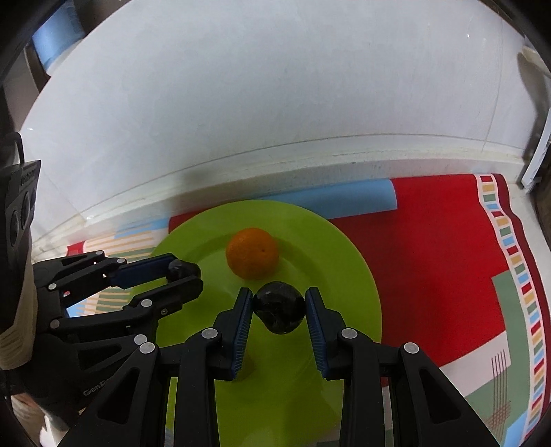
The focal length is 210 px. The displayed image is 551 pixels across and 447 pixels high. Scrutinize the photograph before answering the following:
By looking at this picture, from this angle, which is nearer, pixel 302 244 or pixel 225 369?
pixel 225 369

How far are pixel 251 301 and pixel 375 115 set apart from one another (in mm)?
180

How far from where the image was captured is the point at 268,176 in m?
0.191

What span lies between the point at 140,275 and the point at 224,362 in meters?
0.107

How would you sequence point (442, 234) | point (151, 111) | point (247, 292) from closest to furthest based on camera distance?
1. point (247, 292)
2. point (151, 111)
3. point (442, 234)

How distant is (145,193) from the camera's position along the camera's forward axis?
20.8cm

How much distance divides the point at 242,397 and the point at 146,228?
213mm

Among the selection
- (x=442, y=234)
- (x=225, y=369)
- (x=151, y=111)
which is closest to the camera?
(x=225, y=369)

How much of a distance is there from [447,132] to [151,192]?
1.101ft

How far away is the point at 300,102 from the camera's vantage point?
14.6cm

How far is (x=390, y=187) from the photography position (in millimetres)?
184

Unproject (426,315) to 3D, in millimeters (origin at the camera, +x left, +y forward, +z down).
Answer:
(-116, 128, 62)

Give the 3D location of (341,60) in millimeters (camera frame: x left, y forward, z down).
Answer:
(-47, 113, -132)

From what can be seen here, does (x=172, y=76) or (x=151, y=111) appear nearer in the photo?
(x=172, y=76)

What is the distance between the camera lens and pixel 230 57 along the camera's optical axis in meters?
0.110

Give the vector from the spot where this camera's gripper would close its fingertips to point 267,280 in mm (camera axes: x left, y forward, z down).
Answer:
(11, 38, -1)

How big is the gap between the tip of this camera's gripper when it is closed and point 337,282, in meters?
0.044

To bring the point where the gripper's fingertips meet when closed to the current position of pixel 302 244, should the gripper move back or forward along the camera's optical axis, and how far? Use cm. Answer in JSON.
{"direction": "forward", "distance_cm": 4.0}

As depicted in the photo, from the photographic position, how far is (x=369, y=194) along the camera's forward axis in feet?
0.613

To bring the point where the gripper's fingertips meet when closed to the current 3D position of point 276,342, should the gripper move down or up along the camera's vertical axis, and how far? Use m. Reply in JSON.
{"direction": "down", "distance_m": 0.040}

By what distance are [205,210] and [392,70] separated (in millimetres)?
226

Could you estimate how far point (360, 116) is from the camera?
0.505 feet

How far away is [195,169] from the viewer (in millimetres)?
194

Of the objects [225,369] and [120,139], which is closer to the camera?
[225,369]

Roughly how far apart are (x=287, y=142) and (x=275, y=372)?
0.188m

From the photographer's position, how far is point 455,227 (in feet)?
0.514

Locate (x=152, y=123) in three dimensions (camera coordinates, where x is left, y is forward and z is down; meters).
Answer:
(0.114, 0.146, -0.102)
